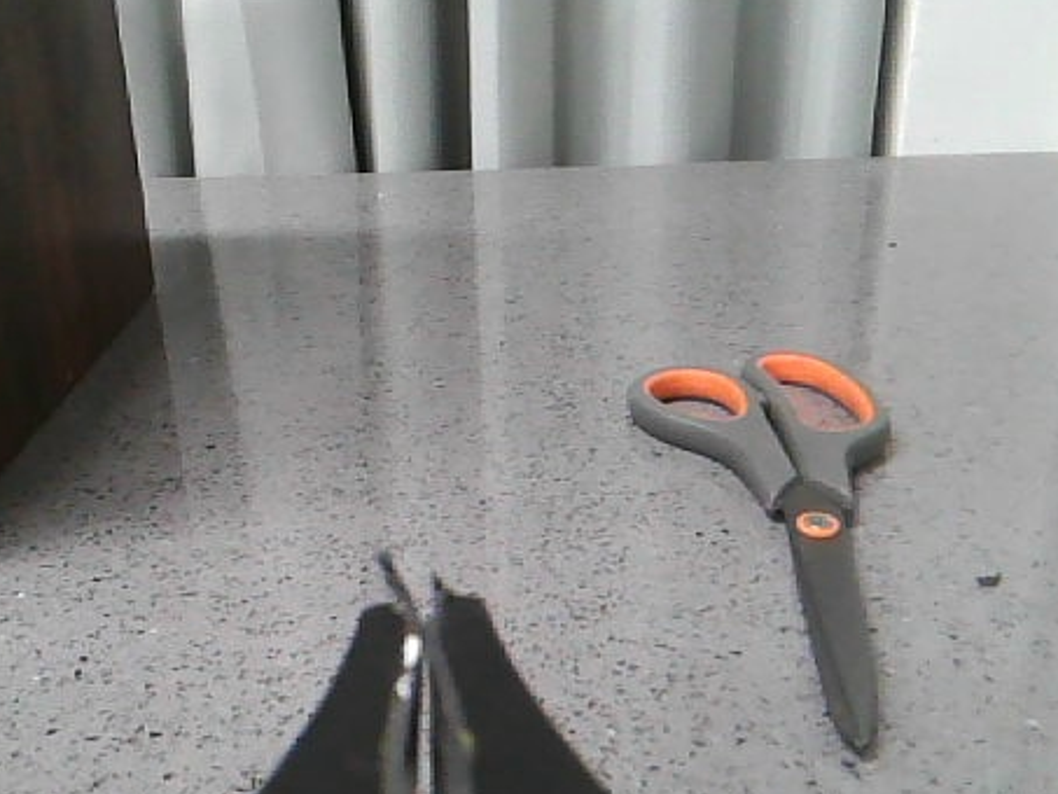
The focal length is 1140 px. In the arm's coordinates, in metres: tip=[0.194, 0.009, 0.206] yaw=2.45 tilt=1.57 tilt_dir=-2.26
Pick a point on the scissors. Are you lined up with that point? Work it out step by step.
Scissors: at (799, 496)
Spot straight below the gripper: below the image
Offset right in the image ≈ 0.101 m
Offset up in the image ≈ 0.186 m
Image right, in the arm's axes = (cos(yaw), sin(yaw)) = (cos(2.45), sin(2.45)) = (-0.770, 0.638)
Image up, in the arm's axes = (-sin(yaw), cos(yaw)) = (-0.638, -0.770)
Move = offset right × image right + offset up × image up = 0.101 × (-0.770, 0.638) + 0.186 × (-0.638, -0.770) = (-0.196, -0.079) m
Target = tip + move = (0.194, 0.009) + (-0.196, -0.079) = (-0.002, -0.070) m
Length of the move = √((-0.196)² + (-0.079)²) = 0.211 m
Lined up (within 0.02 m)? 0.211 ≥ 0.02, so no
